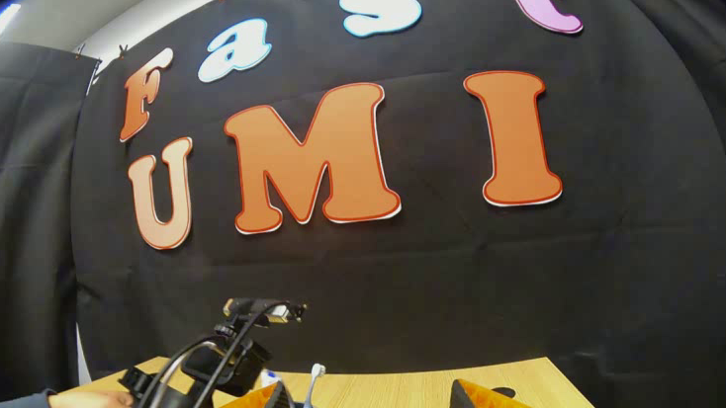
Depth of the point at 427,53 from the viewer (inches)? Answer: 21.6 inches
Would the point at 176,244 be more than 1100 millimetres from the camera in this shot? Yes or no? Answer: no
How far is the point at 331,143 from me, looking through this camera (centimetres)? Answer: 58.8 centimetres
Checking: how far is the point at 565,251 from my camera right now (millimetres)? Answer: 476 millimetres
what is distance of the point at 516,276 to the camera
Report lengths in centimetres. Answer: 50.5 centimetres
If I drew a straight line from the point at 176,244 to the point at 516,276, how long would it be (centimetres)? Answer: 78.3 centimetres
